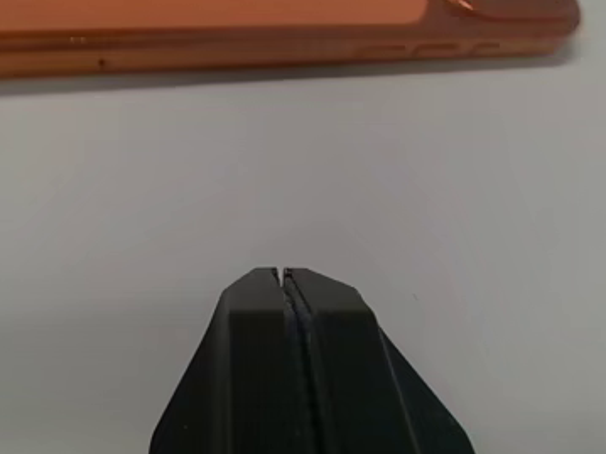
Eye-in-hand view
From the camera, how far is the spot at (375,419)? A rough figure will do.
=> 6 cm
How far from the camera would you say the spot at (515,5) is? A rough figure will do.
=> 17 cm
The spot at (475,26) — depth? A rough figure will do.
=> 16 cm
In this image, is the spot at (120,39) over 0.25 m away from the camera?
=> no
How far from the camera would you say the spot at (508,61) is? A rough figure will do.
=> 18 cm
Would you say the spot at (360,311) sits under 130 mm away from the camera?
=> yes
